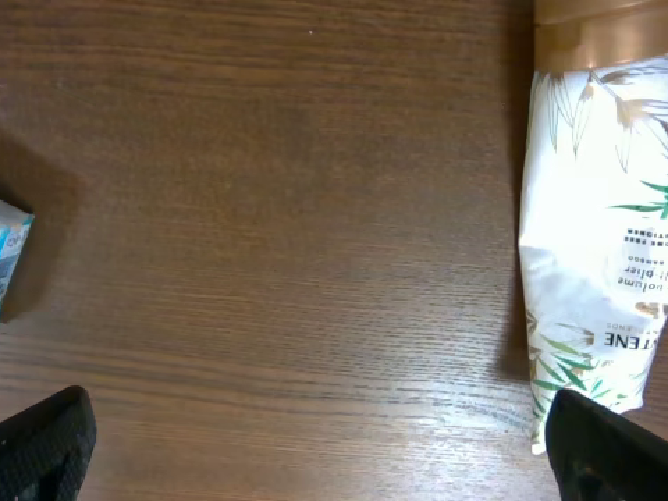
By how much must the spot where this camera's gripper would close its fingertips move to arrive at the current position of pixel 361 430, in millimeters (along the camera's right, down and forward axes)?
(20, 70, 167)

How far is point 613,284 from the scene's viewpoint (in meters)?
0.198

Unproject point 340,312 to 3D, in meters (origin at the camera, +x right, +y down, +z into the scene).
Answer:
(0.003, 0.032, 0.238)

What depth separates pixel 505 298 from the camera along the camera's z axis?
0.782 ft

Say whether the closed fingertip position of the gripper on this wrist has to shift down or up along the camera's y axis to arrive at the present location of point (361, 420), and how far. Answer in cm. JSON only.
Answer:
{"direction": "down", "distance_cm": 6.3}

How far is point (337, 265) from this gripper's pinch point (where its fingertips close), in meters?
0.138

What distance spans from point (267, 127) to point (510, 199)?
0.398 feet

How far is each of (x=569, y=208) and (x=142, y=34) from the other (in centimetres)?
20.0

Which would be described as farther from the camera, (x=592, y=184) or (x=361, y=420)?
(x=361, y=420)

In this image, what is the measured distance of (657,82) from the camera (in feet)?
0.522

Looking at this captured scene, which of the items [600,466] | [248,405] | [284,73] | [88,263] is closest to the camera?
[600,466]

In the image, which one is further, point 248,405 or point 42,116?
point 248,405

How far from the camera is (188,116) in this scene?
0.676 feet

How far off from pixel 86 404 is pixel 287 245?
0.461 ft

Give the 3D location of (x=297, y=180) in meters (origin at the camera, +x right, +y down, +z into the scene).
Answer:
(-0.018, -0.034, 0.217)

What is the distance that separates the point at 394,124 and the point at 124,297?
0.163 m

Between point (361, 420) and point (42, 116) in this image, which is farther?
point (361, 420)

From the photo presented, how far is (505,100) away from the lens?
20.8cm

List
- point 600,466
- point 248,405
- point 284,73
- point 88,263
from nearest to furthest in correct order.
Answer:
point 600,466, point 284,73, point 88,263, point 248,405

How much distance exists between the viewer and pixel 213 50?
198 millimetres

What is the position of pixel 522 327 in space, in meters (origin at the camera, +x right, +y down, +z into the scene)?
(0.100, 0.041, 0.244)

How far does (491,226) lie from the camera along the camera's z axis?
22.6 centimetres

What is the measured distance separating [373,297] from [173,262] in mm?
105

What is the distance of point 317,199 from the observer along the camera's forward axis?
0.722ft

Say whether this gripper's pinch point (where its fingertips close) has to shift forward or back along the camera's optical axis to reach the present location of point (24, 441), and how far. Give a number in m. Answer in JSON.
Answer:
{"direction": "back", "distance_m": 0.022}

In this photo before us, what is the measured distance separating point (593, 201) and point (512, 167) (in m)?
0.042

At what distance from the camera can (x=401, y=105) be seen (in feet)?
0.680
